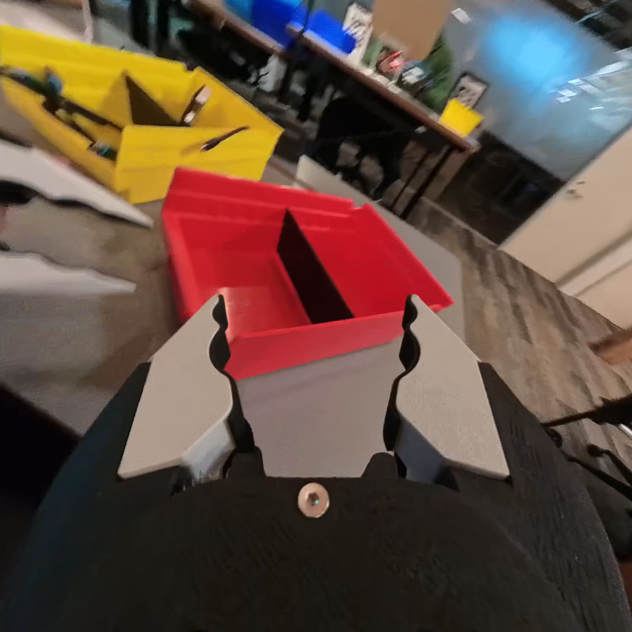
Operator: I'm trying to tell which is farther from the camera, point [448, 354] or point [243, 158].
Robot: point [243, 158]
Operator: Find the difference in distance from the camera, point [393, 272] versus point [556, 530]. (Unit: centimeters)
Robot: 34.7 cm
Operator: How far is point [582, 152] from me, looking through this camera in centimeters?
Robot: 285.9 cm
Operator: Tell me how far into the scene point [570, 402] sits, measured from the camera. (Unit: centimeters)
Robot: 191.5 cm
